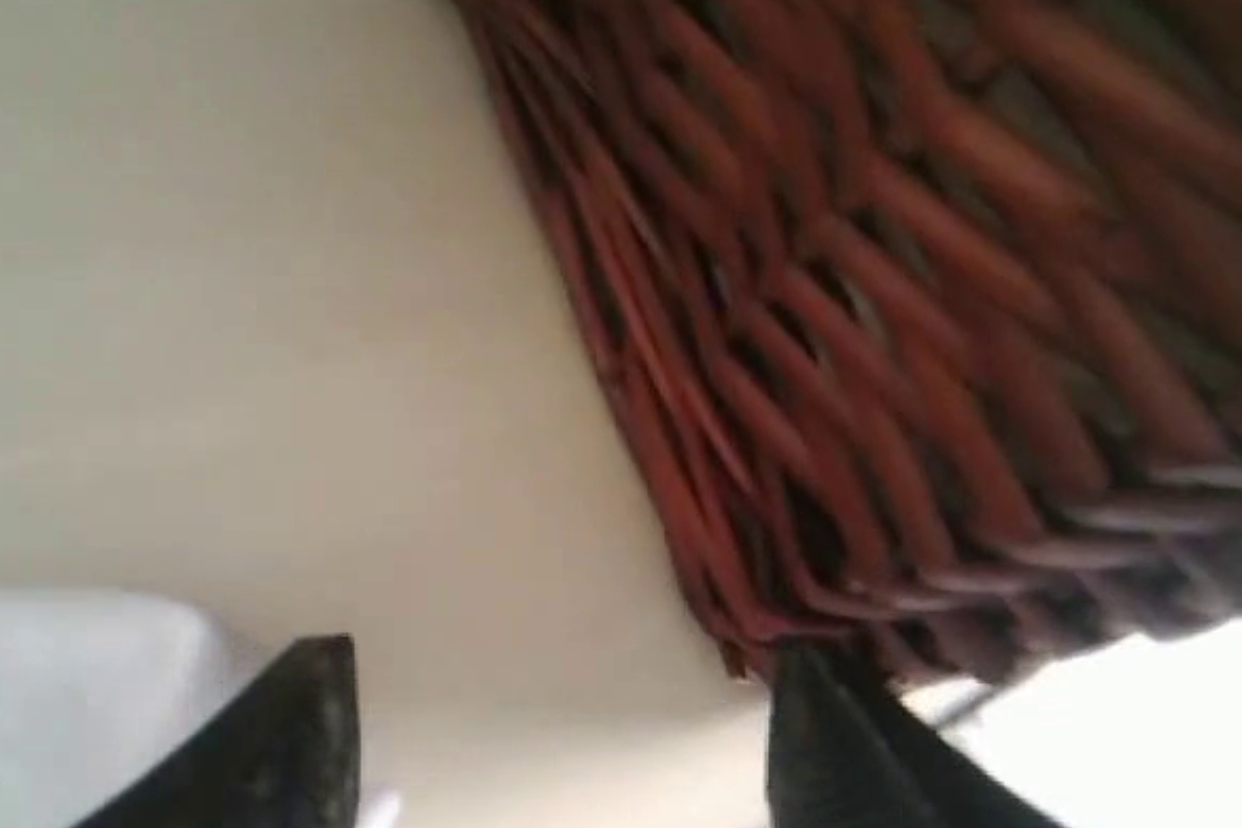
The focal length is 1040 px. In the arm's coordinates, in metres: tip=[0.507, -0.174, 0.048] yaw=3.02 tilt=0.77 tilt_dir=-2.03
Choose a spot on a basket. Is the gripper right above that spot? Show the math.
Basket: at (894, 234)
Where the gripper would land: (448, 749)
Error right in the picture ≈ 0.031 m
Error up in the picture ≈ 0.053 m
Picture right, in the arm's axes = (cos(yaw), sin(yaw)) = (cos(3.02), sin(3.02)) = (-0.993, 0.121)
Picture up, in the arm's axes = (-sin(yaw), cos(yaw)) = (-0.121, -0.993)
Move = error right · picture right + error up · picture up = 0.031 · (-0.993, 0.121) + 0.053 · (-0.121, -0.993) = (-0.037, -0.049) m
New position = tip + move = (0.507, -0.174) + (-0.037, -0.049) = (0.470, -0.223) m
Distance to move = √((-0.037)² + (-0.049)²) = 0.061 m
Lined up (within 0.02 m)? 0.061 ≥ 0.02, so no
